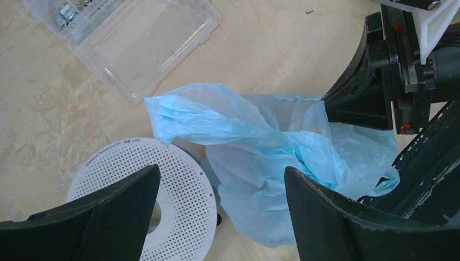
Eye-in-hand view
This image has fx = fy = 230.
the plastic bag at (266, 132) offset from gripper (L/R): 3.7 cm right
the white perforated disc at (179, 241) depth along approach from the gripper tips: 1.3 cm
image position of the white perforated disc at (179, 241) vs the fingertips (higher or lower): lower
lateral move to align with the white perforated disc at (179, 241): 6.1 cm left
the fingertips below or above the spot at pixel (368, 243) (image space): above
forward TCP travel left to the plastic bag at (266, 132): 5.9 cm
